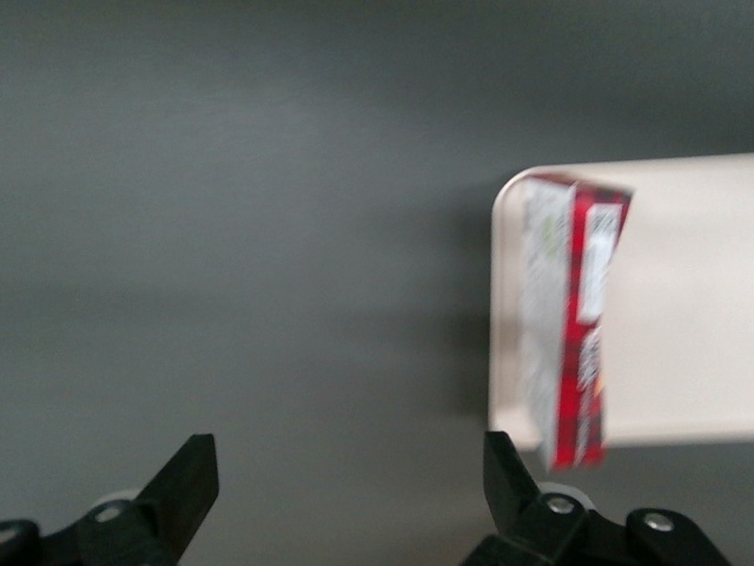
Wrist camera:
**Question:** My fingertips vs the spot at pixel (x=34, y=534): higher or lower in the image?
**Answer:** Higher.

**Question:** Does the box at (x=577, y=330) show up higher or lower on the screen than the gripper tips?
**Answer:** Higher.

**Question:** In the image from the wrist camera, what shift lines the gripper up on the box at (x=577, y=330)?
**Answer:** Right: 14.6 cm, up: 0.0 cm.

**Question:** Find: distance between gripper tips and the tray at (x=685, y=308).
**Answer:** 38.7 cm.

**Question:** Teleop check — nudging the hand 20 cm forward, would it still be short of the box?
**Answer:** No.

